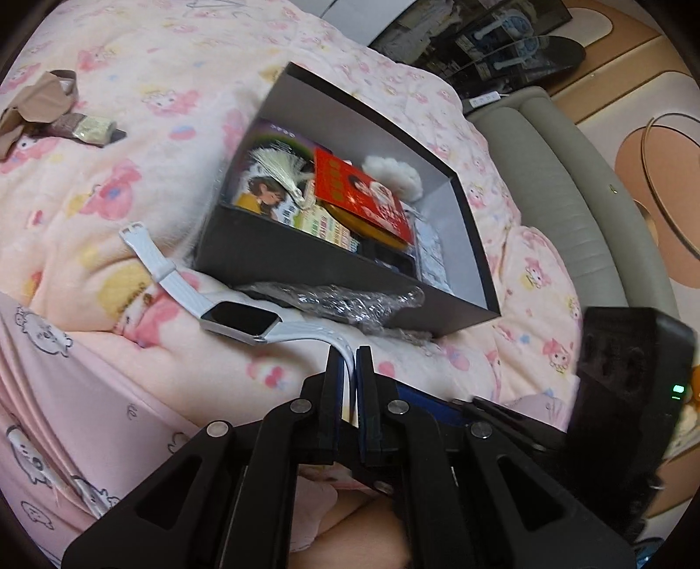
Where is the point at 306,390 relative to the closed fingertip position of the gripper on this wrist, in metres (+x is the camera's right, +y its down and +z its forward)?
(-0.015, 0.004, -0.038)

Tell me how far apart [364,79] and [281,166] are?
0.593m

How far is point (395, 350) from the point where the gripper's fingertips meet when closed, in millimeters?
120

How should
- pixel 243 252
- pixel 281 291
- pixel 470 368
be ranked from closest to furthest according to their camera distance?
pixel 243 252 < pixel 281 291 < pixel 470 368

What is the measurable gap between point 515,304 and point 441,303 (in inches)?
13.56

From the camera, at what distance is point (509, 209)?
26.46 inches

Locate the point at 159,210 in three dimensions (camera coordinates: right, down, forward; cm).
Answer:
(-13.7, -5.5, 15.5)

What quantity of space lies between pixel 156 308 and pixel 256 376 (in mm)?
77

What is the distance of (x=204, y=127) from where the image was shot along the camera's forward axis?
20.8 centimetres

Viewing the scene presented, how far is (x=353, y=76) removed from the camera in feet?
1.777

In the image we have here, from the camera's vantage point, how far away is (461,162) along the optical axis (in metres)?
0.613

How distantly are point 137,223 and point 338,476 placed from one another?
22.0 cm

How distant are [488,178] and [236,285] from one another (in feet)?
2.432

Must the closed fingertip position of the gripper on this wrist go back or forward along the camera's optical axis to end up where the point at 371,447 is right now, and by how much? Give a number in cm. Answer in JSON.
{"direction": "back", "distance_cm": 6.6}

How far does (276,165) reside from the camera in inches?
8.85

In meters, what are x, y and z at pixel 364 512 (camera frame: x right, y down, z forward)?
(0.016, 0.210, 0.184)

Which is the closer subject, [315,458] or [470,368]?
[315,458]

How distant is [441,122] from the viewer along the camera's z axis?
714mm

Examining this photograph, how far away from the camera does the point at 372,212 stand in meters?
0.276

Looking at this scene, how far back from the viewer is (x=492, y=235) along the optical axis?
0.545 meters

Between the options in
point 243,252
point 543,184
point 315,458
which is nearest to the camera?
point 315,458

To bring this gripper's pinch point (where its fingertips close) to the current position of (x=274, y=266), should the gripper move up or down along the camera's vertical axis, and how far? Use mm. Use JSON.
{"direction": "up", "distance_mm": 47}

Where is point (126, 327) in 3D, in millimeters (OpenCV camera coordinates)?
(-143, 27, 129)

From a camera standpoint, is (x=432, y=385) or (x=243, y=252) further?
(x=432, y=385)

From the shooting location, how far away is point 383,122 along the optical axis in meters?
0.296

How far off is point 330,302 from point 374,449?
0.137 m
